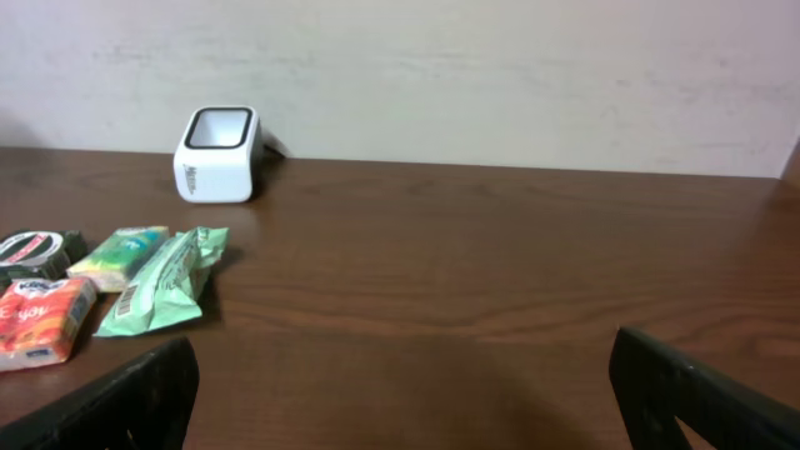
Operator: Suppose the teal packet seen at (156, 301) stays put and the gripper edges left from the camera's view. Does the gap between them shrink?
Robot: yes
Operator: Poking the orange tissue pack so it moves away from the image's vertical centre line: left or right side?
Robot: right
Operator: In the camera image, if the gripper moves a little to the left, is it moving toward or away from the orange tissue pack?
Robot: toward
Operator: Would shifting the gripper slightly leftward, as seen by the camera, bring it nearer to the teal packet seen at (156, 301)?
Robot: yes
